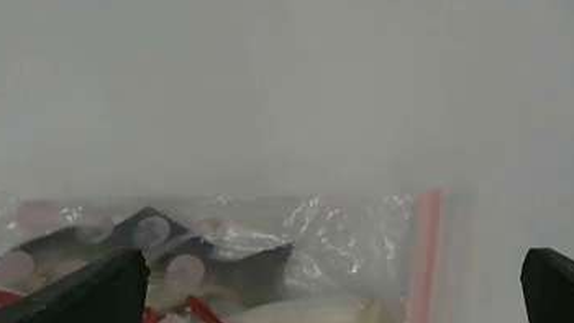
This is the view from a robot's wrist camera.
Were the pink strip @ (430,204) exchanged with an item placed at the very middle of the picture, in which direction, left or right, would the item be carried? right
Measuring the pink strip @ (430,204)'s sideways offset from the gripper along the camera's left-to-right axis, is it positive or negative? positive
